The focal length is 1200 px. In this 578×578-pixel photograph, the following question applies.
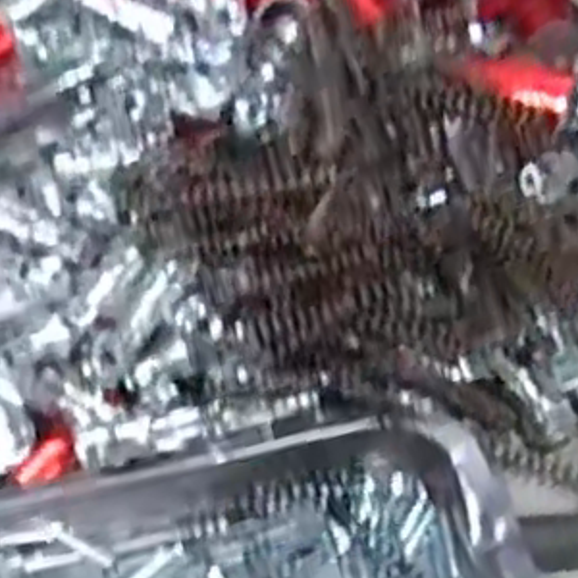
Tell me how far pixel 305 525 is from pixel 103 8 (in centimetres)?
25.8

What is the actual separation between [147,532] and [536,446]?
0.566 feet

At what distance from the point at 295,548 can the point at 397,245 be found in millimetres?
141

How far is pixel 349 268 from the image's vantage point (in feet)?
1.697

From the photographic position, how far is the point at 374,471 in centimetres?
49.4

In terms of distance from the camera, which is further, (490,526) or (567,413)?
(567,413)

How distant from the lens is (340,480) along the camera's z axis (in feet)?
1.619

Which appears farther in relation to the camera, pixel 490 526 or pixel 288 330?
pixel 288 330

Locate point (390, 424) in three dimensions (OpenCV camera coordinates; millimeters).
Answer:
(42, 57, 503)

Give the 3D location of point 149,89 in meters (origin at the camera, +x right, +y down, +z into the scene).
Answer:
(-0.062, -0.087, 0.542)

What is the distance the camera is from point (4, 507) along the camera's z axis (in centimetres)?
47.5

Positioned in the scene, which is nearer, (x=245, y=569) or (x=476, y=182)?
(x=245, y=569)

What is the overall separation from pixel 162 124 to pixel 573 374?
8.20 inches

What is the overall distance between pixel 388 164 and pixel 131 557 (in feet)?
0.657

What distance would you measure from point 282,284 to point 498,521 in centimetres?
13.5

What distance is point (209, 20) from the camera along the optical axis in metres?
0.578

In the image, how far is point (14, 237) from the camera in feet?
1.608

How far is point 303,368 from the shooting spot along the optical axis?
1.679ft

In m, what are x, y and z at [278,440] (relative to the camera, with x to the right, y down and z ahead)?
(-0.004, 0.064, 0.502)

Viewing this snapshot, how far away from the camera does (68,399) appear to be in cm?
48.8

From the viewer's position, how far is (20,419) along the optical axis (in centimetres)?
48.3
